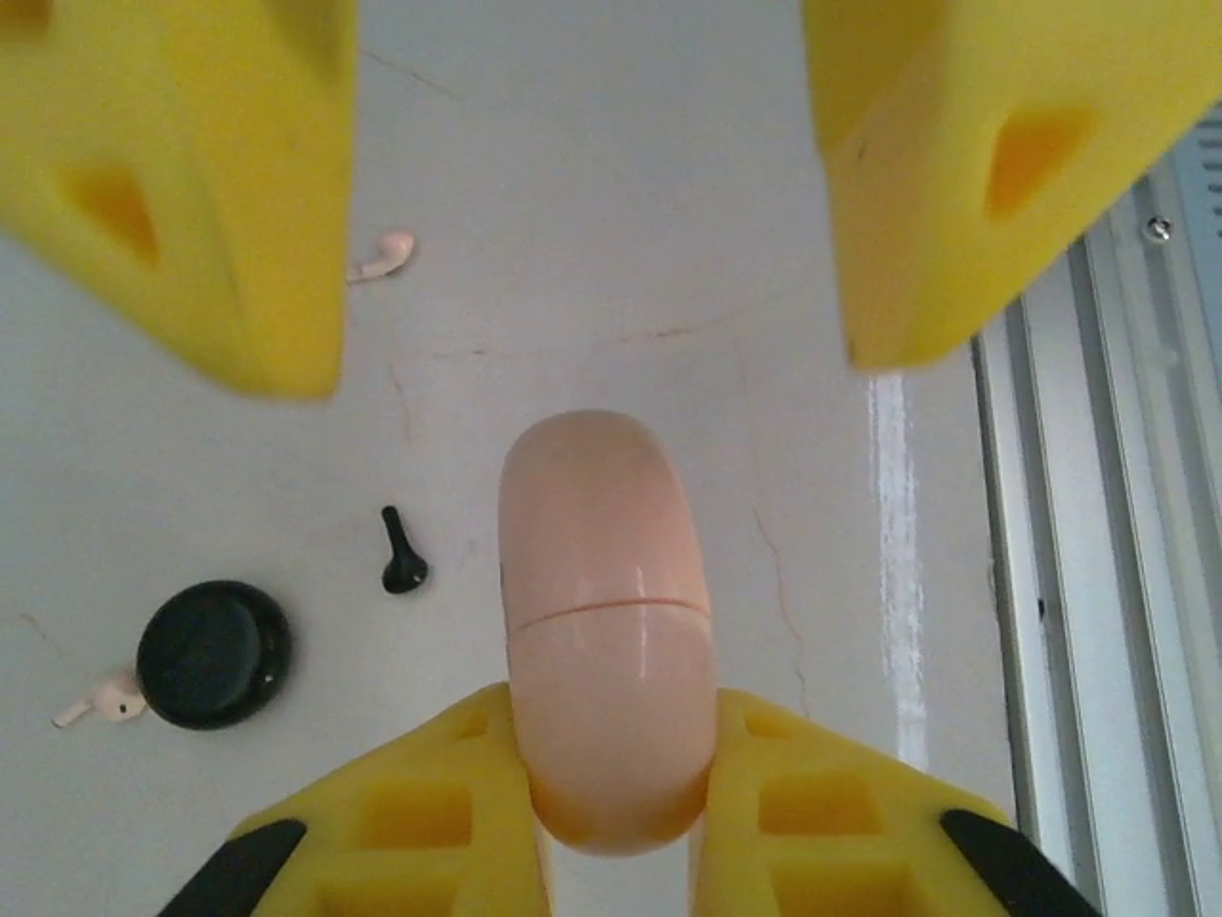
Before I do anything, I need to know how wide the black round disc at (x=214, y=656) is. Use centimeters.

5.0

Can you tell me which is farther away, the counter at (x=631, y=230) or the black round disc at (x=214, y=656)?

counter

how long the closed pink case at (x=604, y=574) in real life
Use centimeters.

4.2

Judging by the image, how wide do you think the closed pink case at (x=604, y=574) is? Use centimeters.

1.8

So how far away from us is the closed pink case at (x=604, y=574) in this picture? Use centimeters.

6.4

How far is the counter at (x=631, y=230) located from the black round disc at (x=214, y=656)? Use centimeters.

22.1

